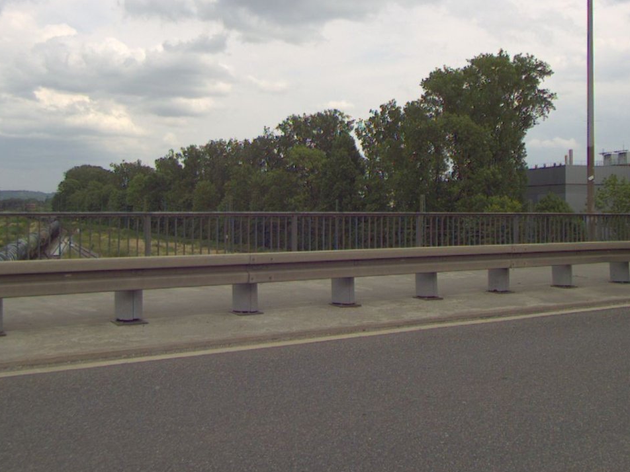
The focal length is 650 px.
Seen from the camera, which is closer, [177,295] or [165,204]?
[177,295]

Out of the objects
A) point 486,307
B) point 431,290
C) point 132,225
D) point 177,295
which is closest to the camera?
point 177,295

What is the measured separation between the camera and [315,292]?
794 cm

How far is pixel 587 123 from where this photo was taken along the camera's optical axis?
14.9 metres

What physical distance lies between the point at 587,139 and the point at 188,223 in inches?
378

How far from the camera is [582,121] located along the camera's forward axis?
14.9 m

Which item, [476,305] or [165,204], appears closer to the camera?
[476,305]

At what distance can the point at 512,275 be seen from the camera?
33.7 ft

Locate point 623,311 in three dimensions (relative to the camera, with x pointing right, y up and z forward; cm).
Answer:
(367, -86, 815)

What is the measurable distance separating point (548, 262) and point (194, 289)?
17.7 feet

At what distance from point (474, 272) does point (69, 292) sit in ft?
20.1

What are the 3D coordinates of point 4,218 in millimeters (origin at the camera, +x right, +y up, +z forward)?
(-4084, 215, 8301)

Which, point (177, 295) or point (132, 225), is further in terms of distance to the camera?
point (132, 225)

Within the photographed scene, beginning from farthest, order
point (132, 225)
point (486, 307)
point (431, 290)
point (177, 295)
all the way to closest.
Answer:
point (132, 225) → point (431, 290) → point (486, 307) → point (177, 295)

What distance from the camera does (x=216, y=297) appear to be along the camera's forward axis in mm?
7365

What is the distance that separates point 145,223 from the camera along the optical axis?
9.31 meters

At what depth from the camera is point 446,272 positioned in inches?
409

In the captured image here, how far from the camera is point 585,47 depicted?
14.8 meters

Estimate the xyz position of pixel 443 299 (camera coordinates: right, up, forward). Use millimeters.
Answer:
(1530, -733, 8065)

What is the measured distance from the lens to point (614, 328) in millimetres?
7092

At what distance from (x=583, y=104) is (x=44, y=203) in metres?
11.7

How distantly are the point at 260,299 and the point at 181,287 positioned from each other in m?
1.25

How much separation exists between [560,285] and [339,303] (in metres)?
3.74
